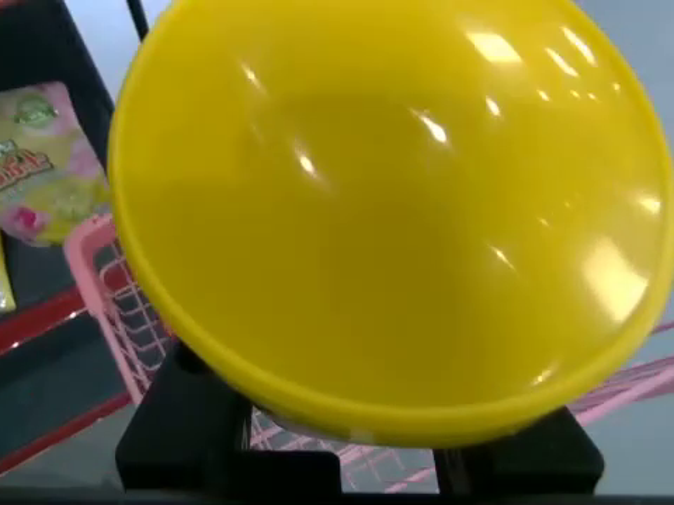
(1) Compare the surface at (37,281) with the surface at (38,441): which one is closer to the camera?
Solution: Going with the surface at (37,281).
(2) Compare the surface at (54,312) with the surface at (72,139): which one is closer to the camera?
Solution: Going with the surface at (72,139).
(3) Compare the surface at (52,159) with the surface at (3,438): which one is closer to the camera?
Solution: Going with the surface at (52,159).
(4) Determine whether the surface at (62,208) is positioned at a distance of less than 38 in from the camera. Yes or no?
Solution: Yes.
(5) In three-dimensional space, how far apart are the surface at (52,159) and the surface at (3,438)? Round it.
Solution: It's about 26 in.
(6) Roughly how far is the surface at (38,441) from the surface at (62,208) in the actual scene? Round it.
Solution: Straight line: 22 in.
